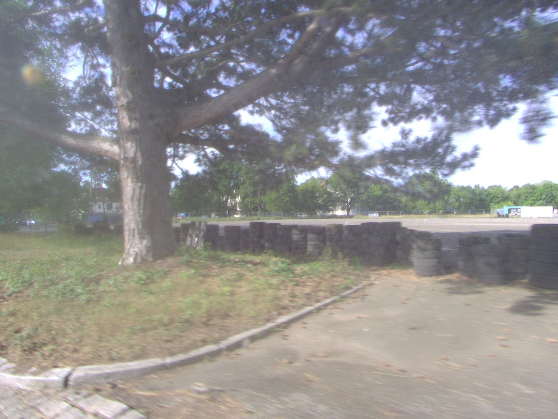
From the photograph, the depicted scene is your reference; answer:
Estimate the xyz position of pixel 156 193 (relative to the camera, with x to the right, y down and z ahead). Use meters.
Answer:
(-2.45, -0.31, 7.22)

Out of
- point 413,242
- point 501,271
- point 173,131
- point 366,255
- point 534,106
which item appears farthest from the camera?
point 366,255

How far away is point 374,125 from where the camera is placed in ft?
16.3

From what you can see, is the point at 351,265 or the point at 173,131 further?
the point at 351,265

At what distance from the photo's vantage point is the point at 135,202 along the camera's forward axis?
7.09m

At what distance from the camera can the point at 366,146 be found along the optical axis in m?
4.78

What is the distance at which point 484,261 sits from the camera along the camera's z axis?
6766 mm

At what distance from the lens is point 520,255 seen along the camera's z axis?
6.78 meters

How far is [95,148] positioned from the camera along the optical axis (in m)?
9.09

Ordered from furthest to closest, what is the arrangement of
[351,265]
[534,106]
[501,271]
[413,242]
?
[351,265]
[413,242]
[501,271]
[534,106]

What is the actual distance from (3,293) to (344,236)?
8.19m

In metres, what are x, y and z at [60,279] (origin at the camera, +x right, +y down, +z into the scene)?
(-4.13, 1.28, 6.90)

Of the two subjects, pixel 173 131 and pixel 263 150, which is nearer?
pixel 173 131

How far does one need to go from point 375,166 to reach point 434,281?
2.94 metres

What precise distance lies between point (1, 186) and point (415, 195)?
15876 mm

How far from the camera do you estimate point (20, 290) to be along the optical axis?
6.20 meters

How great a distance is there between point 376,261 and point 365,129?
4.99 meters

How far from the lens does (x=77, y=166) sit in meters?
14.8

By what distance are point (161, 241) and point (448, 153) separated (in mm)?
8680

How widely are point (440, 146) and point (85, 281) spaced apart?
10.0 m

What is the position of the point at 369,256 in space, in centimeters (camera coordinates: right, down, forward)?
(244, 120, 930)

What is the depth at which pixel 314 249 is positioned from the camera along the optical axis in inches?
369

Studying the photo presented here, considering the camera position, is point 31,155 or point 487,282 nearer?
point 487,282
